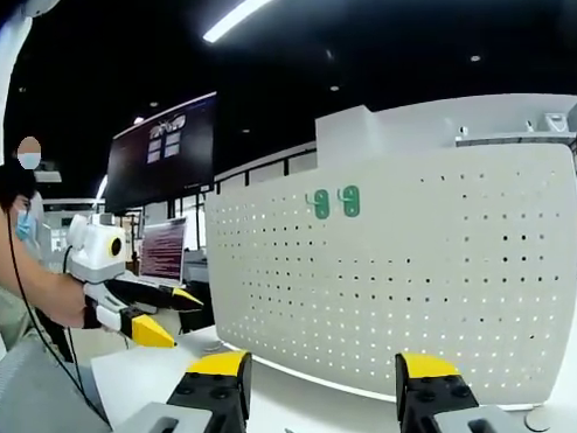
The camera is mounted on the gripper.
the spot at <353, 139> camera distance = 112.1 in
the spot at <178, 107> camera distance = 31.0 in
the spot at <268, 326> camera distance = 17.8 in
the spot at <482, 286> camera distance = 8.7 in
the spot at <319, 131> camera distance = 125.0 in
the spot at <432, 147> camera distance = 92.2 in
